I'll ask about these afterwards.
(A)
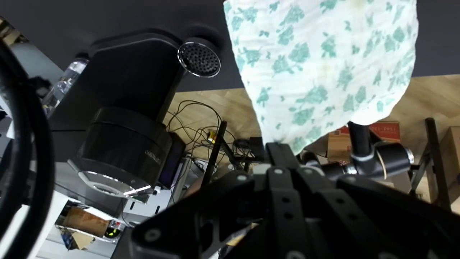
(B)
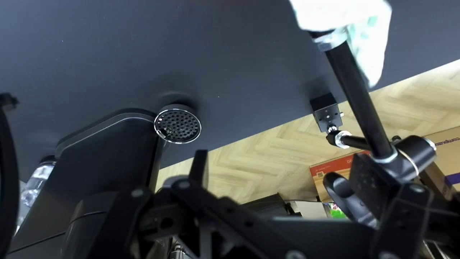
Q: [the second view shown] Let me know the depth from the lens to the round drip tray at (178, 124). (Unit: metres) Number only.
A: 0.512
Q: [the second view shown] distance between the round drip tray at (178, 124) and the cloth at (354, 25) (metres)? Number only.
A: 0.367
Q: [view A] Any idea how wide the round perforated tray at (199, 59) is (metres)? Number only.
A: 0.091
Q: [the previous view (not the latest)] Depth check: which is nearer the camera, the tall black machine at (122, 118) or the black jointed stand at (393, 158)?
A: black jointed stand
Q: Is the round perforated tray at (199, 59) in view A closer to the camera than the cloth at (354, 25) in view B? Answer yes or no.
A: No.
